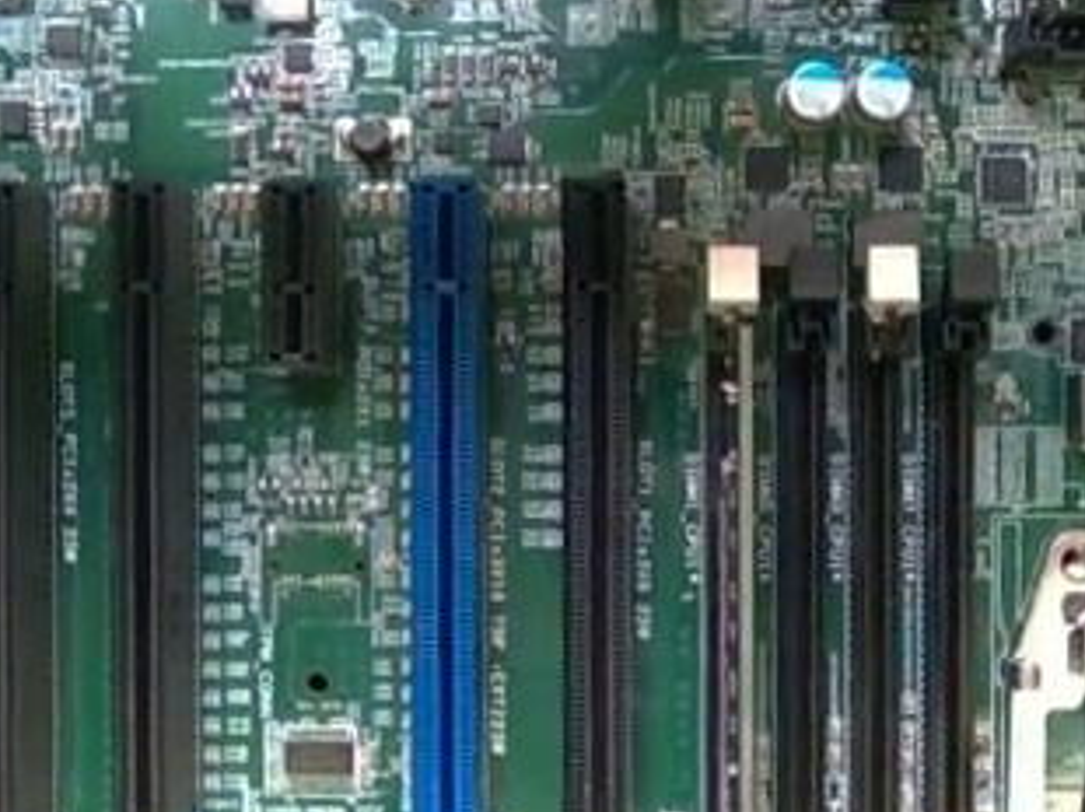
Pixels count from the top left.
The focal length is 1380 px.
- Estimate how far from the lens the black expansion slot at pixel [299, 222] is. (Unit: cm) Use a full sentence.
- The estimated depth of the black expansion slot at pixel [299, 222] from the camera is 18.5 cm.
